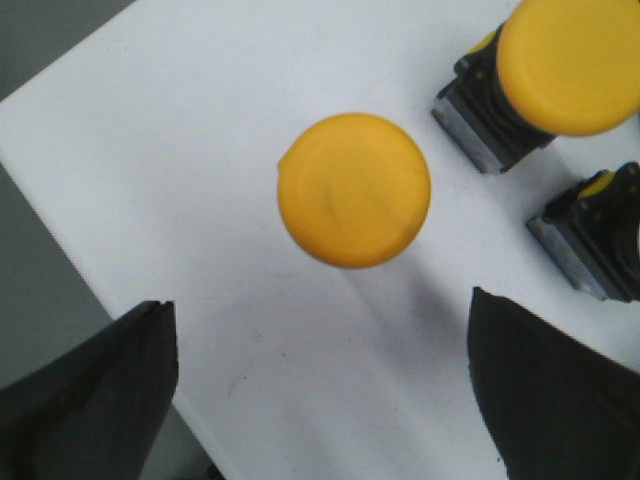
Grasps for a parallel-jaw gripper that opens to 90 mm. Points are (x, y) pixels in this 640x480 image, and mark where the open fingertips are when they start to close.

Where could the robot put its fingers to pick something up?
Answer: [[264, 140], [432, 253]]

